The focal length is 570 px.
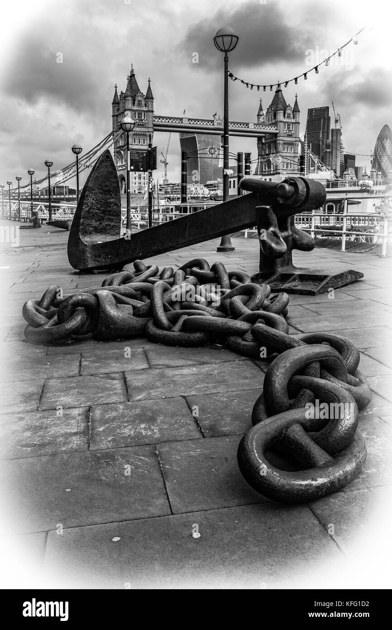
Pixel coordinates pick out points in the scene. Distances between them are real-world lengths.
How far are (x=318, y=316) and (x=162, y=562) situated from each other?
11.5 feet

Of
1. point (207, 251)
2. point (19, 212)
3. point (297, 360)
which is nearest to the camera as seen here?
point (297, 360)

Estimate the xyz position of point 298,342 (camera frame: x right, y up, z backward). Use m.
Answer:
(0.53, -0.14, -2.94)

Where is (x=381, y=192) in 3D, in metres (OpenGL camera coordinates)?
(21.26, 13.99, -65.31)

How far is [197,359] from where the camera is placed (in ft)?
12.2

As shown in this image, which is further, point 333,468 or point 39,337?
point 39,337

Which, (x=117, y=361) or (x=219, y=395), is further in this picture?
(x=117, y=361)

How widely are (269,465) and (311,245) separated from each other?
4.73 meters

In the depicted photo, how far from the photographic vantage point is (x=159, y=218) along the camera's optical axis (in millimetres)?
31672

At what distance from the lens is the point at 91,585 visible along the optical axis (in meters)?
1.54

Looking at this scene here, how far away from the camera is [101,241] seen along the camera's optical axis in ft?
25.5

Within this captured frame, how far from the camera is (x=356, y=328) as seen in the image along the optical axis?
440 centimetres

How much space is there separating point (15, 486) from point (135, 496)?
450 mm

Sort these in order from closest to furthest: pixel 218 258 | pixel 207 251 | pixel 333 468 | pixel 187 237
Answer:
1. pixel 333 468
2. pixel 187 237
3. pixel 218 258
4. pixel 207 251

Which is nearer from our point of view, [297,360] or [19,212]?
[297,360]

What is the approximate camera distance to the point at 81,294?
423 cm

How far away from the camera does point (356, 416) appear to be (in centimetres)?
209

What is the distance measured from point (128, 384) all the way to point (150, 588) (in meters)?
1.81

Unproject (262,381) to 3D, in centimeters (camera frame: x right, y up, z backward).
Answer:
(38, -38, -326)

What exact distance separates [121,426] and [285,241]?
13.1 ft

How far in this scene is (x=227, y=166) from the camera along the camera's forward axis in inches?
528

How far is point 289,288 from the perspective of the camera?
5.96 metres
